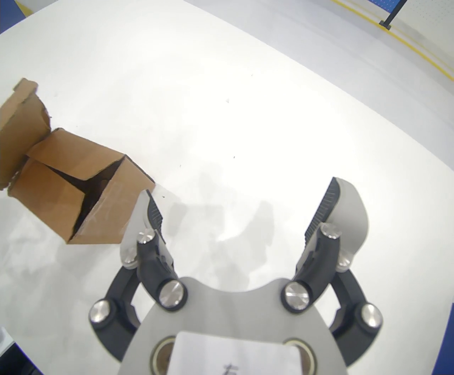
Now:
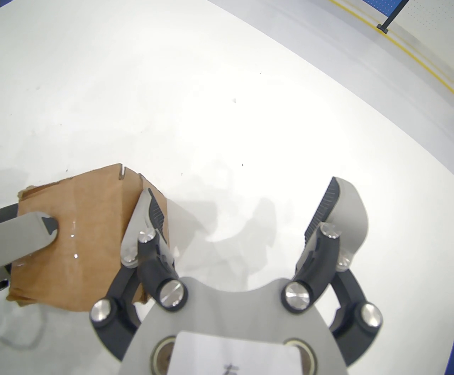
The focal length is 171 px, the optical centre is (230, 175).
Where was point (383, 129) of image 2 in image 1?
[372, 124]
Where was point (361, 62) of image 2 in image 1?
[364, 59]
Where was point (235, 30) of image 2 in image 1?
[231, 39]
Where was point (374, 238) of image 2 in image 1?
hidden
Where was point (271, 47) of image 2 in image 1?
[264, 53]
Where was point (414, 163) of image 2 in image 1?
[404, 155]
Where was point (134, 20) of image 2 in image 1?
[140, 35]
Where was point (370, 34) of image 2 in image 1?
[373, 31]
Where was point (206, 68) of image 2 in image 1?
[204, 76]
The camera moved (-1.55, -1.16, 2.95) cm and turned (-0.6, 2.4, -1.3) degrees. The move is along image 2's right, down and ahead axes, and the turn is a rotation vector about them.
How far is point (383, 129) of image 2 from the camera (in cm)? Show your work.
Match in image 1: (372, 124)
Lens distortion: too large to triangulate
Estimated depth ≈ 29.5 cm
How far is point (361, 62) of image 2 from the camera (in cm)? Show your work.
Match in image 1: (364, 59)
Lens distortion: too large to triangulate
Estimated depth ≈ 150.3 cm
